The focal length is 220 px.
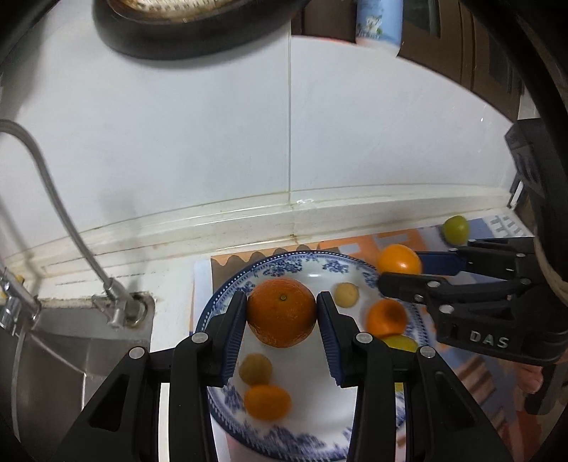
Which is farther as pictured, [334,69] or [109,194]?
[109,194]

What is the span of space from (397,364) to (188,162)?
244 mm

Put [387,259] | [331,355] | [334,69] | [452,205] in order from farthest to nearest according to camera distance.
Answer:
[452,205]
[334,69]
[387,259]
[331,355]

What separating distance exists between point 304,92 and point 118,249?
305mm

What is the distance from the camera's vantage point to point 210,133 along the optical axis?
0.195m

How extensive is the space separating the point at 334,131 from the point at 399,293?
18.6 cm

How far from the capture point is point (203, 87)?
0.161m

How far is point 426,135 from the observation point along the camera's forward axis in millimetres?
238

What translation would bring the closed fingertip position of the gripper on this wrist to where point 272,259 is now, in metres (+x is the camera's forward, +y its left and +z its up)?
(0.115, 0.010, 0.014)

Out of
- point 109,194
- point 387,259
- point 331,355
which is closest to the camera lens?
point 331,355

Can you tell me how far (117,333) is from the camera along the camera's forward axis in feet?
0.634

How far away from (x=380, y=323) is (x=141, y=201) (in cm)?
28.8

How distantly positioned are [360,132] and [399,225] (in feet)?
0.531

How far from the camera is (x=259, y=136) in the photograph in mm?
210

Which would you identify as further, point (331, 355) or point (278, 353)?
point (278, 353)

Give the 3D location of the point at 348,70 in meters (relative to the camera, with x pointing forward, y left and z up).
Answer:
(0.172, -0.071, 0.182)

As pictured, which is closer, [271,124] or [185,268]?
[271,124]

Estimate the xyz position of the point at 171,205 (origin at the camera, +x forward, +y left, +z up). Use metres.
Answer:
(0.239, 0.133, 0.044)

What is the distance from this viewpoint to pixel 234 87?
169 mm

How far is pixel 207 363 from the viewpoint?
0.067 meters

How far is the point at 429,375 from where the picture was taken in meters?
0.049

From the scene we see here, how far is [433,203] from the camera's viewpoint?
0.311m

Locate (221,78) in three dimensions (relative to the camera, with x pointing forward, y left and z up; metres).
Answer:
(0.159, 0.057, 0.155)

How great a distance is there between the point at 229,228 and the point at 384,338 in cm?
20.9

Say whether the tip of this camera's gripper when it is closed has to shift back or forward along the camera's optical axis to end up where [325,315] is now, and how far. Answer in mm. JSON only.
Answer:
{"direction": "back", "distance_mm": 34}

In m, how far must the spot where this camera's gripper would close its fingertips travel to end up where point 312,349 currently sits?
0.083

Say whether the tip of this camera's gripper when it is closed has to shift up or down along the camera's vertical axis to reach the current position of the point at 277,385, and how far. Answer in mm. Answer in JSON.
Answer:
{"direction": "down", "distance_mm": 85}
